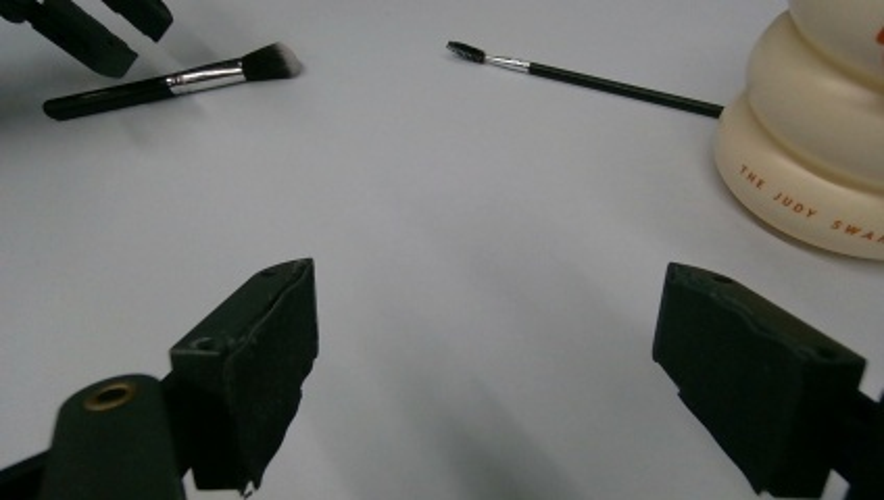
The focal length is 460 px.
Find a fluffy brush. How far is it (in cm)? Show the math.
Location: (272, 63)
Opposite edges: (45, 105), (295, 58)
Size in pixels = sqrt((295 - 45)**2 + (105 - 58)**2) = 254 px
Real size ~ 15.5 cm
Distance from the camera = focal length * real size / size in pixels = 460 * 15.5 / 254 = 28.1 cm
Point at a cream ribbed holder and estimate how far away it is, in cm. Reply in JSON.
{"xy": [799, 140], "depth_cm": 15.7}
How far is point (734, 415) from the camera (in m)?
0.07
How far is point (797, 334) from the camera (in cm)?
6.7
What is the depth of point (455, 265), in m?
0.19
